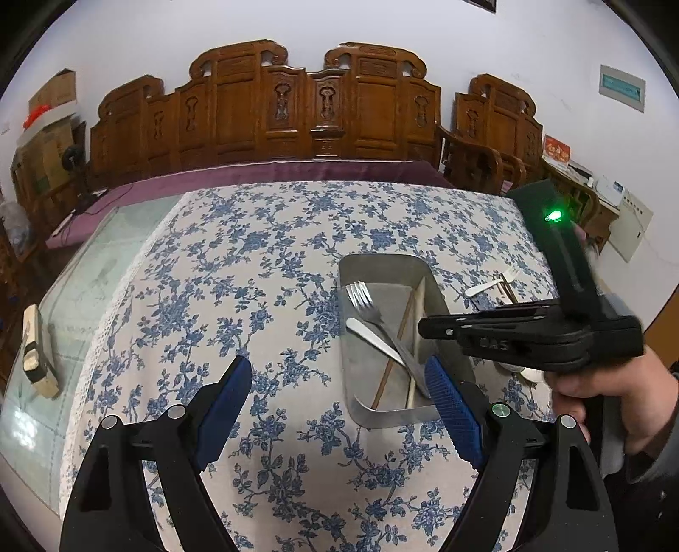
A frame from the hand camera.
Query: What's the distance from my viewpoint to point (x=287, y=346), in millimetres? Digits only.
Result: 295
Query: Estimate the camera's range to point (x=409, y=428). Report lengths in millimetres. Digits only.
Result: 231
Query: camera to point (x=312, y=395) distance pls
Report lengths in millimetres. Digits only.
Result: 256
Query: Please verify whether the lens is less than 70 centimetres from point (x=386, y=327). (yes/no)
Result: Yes
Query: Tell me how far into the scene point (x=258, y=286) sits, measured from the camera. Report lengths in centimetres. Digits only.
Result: 36.5
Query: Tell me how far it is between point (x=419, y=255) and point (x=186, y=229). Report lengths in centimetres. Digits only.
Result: 46.4
